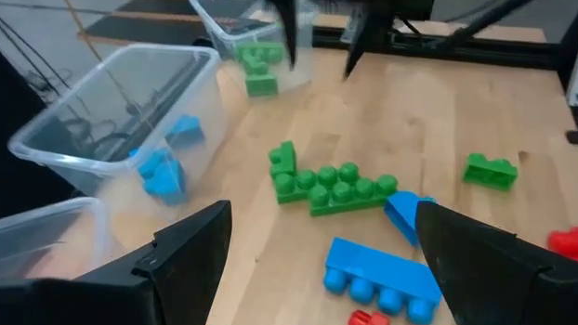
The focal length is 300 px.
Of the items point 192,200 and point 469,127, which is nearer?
point 192,200

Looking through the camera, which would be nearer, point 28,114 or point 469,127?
point 469,127

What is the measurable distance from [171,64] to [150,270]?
0.514 m

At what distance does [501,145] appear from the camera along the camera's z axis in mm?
490

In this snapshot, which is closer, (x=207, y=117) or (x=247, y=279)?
(x=247, y=279)

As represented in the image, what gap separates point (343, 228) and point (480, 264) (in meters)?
0.353

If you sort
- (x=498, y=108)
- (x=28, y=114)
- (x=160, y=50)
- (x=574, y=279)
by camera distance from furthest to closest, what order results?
(x=28, y=114)
(x=498, y=108)
(x=160, y=50)
(x=574, y=279)

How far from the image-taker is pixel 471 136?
51.1 centimetres

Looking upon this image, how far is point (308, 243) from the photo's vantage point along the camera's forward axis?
0.408 m

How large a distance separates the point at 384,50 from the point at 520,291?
2.388 ft

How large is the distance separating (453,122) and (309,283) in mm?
389

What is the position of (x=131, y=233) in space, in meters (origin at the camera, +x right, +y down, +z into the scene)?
(-0.233, 0.105, 0.445)

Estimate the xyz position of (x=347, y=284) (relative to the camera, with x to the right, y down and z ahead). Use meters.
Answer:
(0.071, 0.149, 0.363)

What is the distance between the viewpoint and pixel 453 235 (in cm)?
8.3

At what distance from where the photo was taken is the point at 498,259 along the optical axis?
6.6 centimetres

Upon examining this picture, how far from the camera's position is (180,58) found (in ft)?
1.621

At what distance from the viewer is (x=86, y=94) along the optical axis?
1.469 feet

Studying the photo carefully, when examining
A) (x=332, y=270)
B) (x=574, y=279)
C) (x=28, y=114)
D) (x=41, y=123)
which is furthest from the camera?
(x=28, y=114)

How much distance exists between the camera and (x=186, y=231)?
3.22 inches

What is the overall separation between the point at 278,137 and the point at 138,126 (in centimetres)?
25.6

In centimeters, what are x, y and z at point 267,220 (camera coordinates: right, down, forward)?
(-3.2, 8.5, 43.9)

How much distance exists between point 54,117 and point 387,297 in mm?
476

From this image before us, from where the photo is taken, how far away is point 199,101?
1.438 feet
